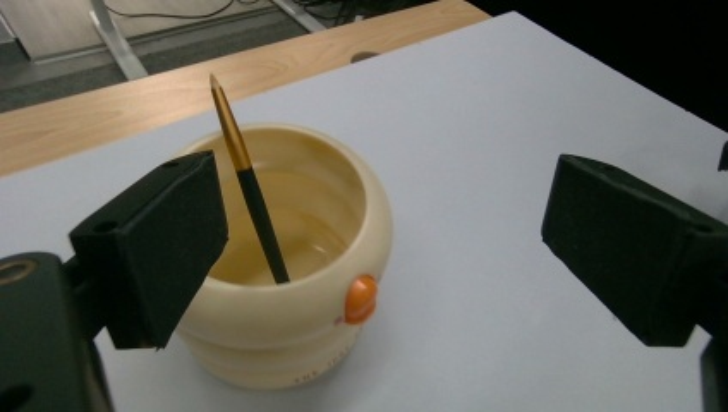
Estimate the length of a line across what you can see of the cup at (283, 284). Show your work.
True size: about 12.2 cm
Edges: (280, 386), (290, 126)
Size in pixels = sqrt((290 - 280)^2 + (386 - 126)^2) = 260 px
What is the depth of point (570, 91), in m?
0.415
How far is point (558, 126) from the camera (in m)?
0.370
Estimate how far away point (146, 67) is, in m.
1.352
